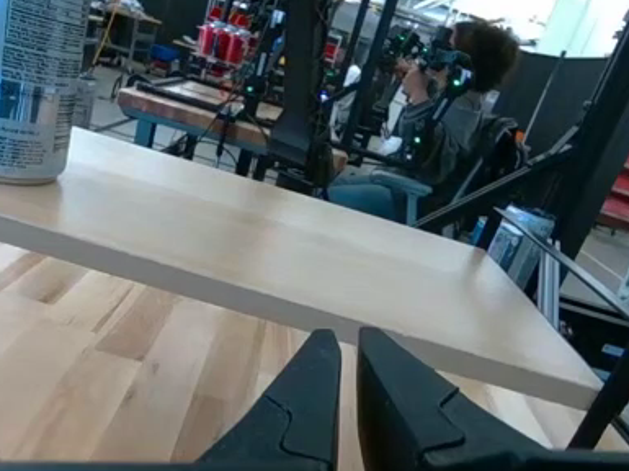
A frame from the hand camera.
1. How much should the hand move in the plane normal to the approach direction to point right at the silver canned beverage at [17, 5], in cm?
12.9 centimetres to the left / 8.3 centimetres up
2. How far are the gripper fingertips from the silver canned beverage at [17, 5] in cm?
21.5 centimetres
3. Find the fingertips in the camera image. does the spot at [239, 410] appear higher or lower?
lower
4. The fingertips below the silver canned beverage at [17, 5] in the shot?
yes
